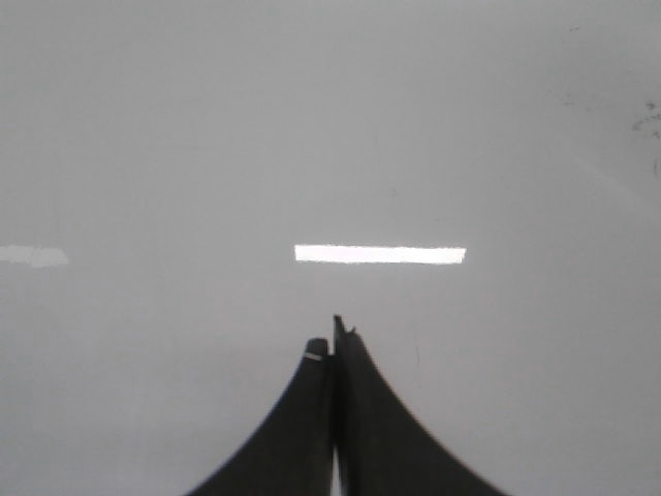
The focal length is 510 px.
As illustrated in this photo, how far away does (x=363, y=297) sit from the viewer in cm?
35.8

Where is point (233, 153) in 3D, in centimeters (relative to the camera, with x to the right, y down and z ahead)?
(-6.9, -6.1, 37.4)

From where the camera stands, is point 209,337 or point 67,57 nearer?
point 209,337

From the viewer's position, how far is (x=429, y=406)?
13.74 inches

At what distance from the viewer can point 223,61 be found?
1.256 feet

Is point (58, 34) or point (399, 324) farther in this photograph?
point (58, 34)

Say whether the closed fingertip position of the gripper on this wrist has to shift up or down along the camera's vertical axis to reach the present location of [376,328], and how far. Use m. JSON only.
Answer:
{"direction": "down", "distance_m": 0.032}

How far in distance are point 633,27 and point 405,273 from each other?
253 millimetres

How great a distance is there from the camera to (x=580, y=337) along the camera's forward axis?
35.3cm

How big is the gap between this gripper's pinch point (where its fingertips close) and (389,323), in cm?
24.4

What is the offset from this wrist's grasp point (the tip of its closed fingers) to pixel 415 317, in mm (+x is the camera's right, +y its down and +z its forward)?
(59, 25, 239)

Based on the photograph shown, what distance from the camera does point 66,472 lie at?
34.9 cm

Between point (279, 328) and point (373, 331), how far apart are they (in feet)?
0.216

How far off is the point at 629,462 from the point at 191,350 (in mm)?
306

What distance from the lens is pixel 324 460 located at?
7.2cm

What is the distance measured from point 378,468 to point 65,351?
35.1cm

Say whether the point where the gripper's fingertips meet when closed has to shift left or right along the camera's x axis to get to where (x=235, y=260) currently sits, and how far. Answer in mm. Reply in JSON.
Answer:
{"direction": "left", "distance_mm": 68}

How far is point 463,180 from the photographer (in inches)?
14.51

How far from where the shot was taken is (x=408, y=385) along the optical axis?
35.1 centimetres

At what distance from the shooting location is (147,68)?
1.256 feet

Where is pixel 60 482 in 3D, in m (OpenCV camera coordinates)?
(-0.182, 0.167, 0.349)

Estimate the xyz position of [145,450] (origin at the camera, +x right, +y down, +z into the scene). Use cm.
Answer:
(-12.4, 14.6, 35.0)

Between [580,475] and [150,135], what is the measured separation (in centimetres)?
38.2

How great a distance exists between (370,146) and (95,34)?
8.80 inches
